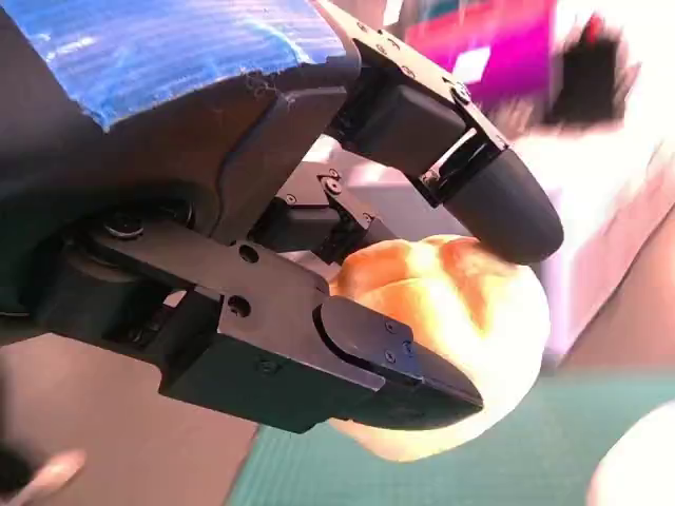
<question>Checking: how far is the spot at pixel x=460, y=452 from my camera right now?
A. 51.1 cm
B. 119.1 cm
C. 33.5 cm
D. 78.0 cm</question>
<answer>C. 33.5 cm</answer>
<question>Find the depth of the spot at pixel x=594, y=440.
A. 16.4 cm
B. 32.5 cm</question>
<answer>B. 32.5 cm</answer>
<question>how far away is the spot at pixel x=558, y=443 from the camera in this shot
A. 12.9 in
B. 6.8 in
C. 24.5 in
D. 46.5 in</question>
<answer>A. 12.9 in</answer>
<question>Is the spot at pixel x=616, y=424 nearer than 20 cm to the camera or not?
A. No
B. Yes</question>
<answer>A. No</answer>
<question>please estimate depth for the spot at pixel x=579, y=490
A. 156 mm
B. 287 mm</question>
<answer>B. 287 mm</answer>
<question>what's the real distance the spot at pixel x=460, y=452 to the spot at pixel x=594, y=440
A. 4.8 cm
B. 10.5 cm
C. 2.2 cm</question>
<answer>B. 10.5 cm</answer>
